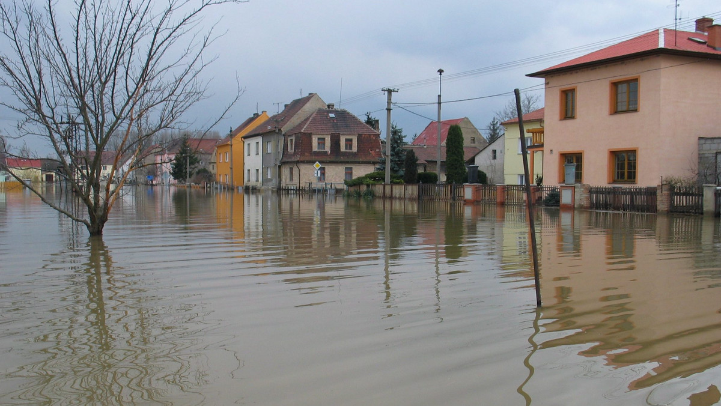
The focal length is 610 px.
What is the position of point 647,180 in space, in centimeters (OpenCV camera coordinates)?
(1176, -92, 2495)

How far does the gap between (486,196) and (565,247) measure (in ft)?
59.7

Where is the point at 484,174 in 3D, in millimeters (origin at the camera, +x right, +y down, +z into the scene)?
(10128, -2330, 49781)

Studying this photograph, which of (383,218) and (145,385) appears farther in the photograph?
(383,218)

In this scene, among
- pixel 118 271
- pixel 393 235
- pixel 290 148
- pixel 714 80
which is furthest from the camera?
pixel 290 148

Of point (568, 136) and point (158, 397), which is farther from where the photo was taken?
point (568, 136)

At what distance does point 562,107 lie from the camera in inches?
1154

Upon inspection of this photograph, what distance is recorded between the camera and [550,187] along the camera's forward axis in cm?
2747

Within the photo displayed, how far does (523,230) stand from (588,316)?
9577mm

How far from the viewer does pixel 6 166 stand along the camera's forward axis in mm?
10859

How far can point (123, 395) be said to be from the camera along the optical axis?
13.7 ft

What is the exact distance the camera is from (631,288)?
767cm

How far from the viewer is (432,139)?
218 ft

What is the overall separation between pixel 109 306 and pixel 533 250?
4.67m

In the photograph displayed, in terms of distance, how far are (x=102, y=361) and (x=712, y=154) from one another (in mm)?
25060

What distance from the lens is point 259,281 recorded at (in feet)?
26.9

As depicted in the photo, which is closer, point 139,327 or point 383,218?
point 139,327

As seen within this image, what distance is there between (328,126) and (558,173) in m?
27.1

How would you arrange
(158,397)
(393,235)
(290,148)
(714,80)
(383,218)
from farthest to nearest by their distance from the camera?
(290,148)
(714,80)
(383,218)
(393,235)
(158,397)

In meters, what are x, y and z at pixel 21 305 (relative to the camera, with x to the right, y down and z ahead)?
(-3.77, 1.14, 6.77)

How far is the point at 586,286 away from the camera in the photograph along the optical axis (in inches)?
310

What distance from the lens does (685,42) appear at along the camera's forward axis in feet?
85.5

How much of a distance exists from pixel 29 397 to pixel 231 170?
66.5 metres
